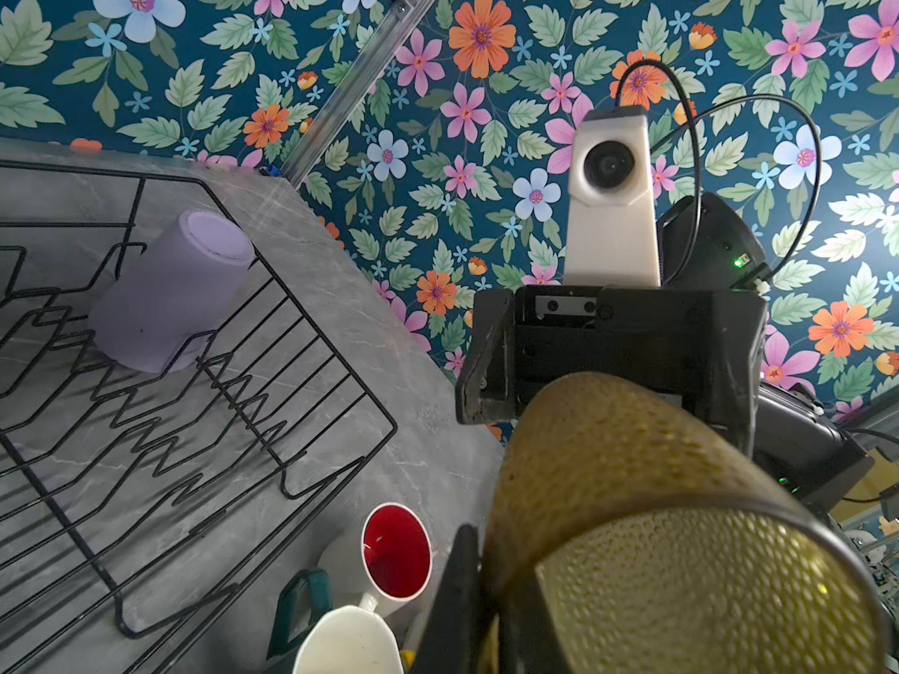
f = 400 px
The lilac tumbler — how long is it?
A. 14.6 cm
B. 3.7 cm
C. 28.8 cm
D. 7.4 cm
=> A
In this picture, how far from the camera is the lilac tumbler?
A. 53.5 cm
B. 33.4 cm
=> B
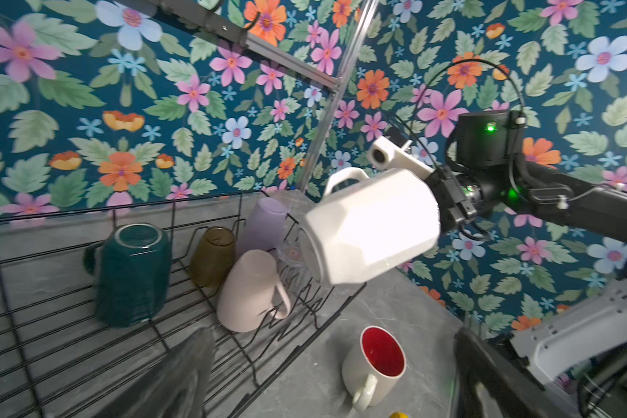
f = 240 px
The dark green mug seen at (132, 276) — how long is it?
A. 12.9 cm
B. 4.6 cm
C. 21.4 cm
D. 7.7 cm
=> A
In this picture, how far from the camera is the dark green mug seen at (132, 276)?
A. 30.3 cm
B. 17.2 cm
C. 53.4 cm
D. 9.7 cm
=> A
